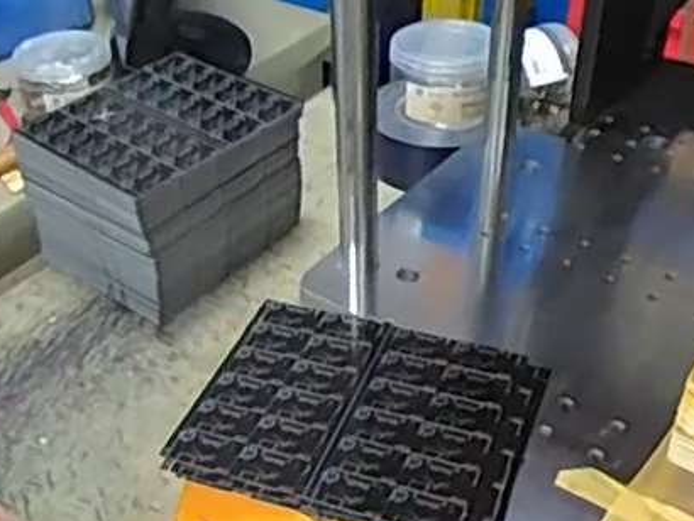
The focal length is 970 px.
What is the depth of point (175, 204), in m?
0.69
